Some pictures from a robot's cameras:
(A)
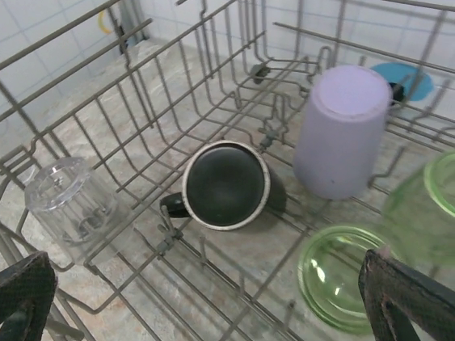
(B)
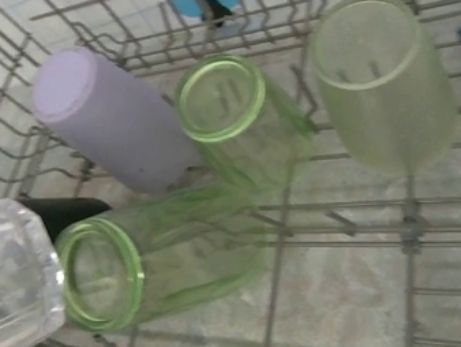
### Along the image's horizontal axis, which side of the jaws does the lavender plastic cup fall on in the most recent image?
left

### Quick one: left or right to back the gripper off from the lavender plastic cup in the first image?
left

